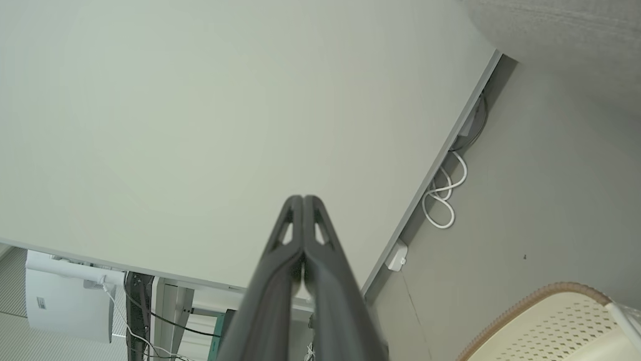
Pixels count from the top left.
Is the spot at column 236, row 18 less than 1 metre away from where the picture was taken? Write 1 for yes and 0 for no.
1
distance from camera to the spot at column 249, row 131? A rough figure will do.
0.72 metres
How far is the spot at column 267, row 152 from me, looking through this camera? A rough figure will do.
0.75 metres
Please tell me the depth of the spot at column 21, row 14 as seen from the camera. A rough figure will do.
0.55 metres
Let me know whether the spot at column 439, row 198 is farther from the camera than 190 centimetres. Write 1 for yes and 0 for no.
0
